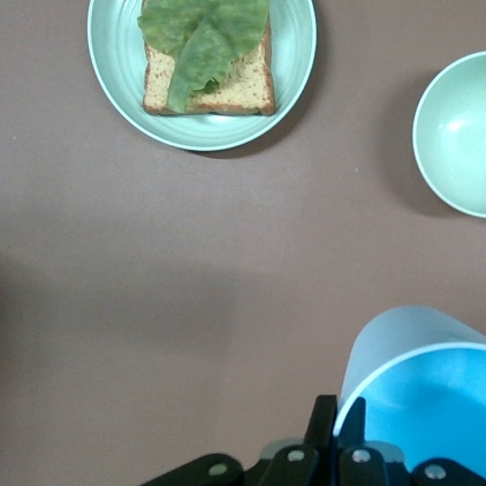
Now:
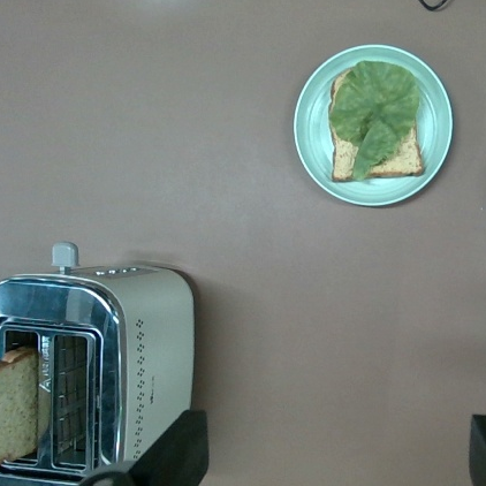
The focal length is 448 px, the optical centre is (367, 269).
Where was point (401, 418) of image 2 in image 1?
[232, 451]
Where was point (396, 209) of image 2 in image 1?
[239, 160]
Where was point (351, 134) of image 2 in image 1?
[171, 43]
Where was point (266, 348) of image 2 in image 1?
[48, 343]
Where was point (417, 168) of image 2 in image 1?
[264, 102]
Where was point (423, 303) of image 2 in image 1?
[269, 295]
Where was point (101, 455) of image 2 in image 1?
out of view
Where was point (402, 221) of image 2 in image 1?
[246, 179]
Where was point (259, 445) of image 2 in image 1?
[32, 479]
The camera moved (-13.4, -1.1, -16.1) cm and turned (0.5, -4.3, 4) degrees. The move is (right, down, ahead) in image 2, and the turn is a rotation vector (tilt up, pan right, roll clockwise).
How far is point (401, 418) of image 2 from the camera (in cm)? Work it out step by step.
In image 1: (232, 451)
Lens distortion: small
Without the rotation = (232, 451) rotated by (-0.5, 4.3, -4) degrees = (280, 460)
Disparity in x = 280 − 401 = -121 px
Pixels from centre = 280 − 367 = -87 px
Depth = (focal length × move right − pixels from centre × move ahead) / disparity = (448 × (-13.4) − (-87) × (-16.1)) / (-121) = (-6003.2 − 1400.7) / (-121) = -7403.9 / (-121) = 61.2 cm
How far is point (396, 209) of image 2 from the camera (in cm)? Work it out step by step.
In image 1: (239, 160)
Lens distortion: small
Without the rotation = (239, 160) rotated by (-0.5, 4.3, -4) degrees = (268, 174)
Disparity in x = 268 − 396 = -128 px
Pixels from centre = 268 − 367 = -99 px
Depth = (focal length × move right − pixels from centre × move ahead) / disparity = (448 × (-13.4) − (-99) × (-16.1)) / (-128) = (-6003.2 − 1593.9) / (-128) = -7597.1 / (-128) = 59.4 cm
